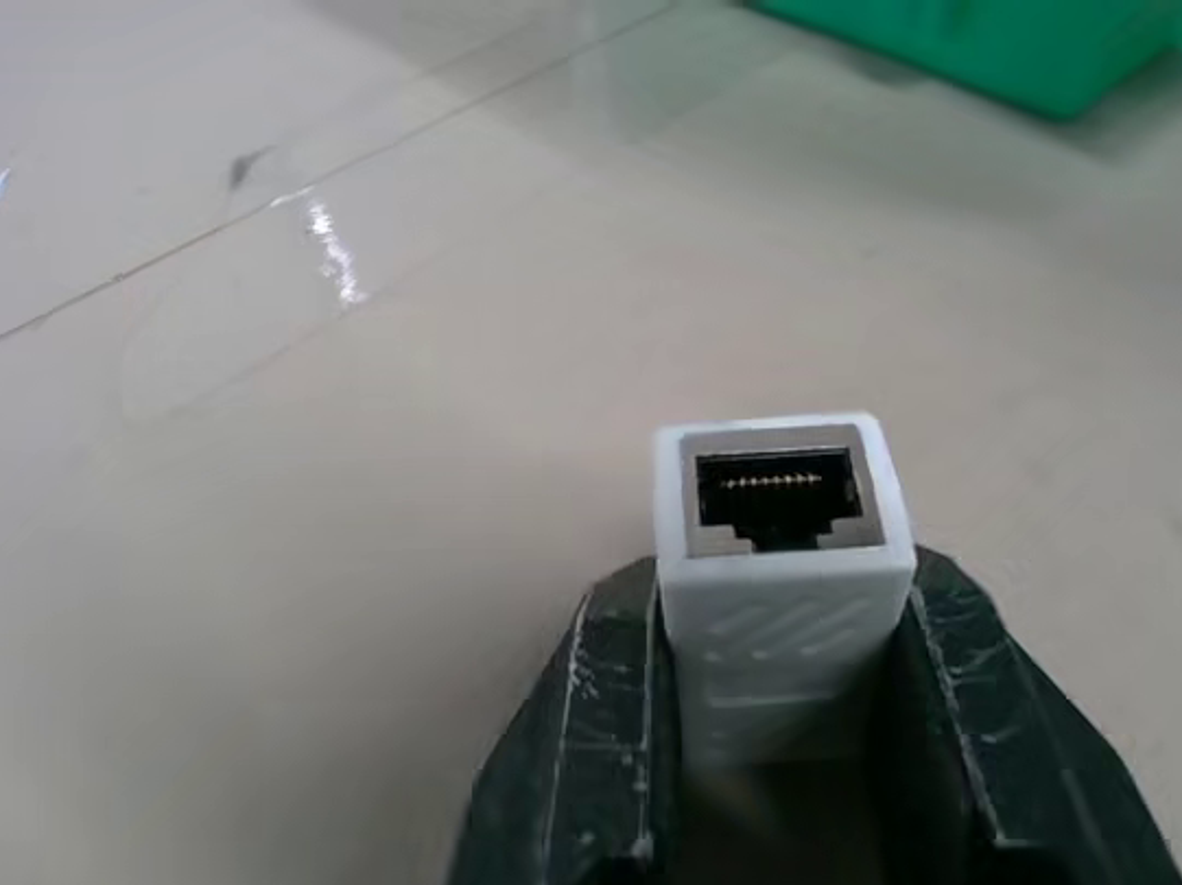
Width-wise, the small white plastic cube-shaped coupler at (783, 575) comes in at 2.0 centimetres.
The real-world length of the small white plastic cube-shaped coupler at (783, 575) comes to approximately 3.4 centimetres.
